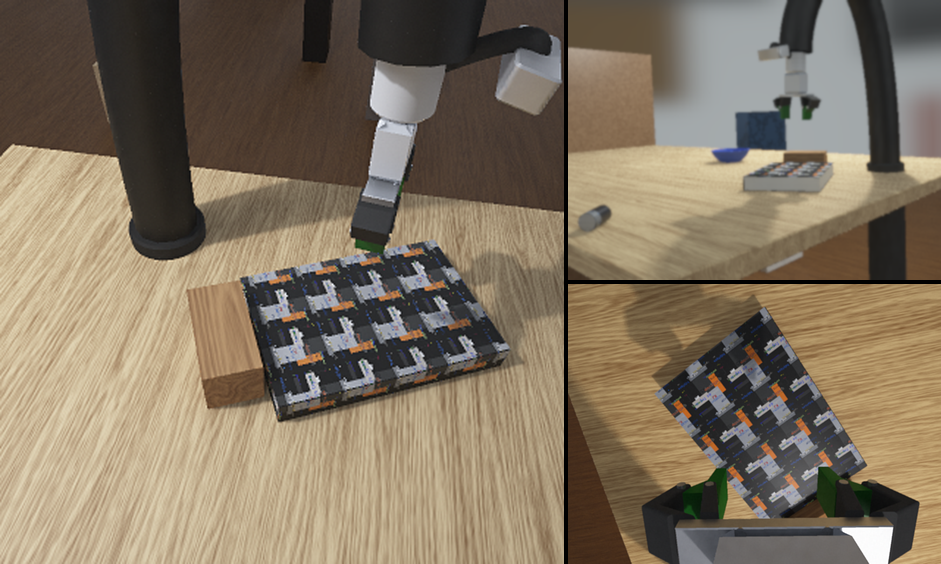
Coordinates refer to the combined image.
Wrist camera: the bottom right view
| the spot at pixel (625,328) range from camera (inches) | 9 |
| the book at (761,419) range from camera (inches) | 9 |
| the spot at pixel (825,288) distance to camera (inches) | 9 |
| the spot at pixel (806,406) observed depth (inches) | 9 |
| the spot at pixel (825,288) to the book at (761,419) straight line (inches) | 7 |
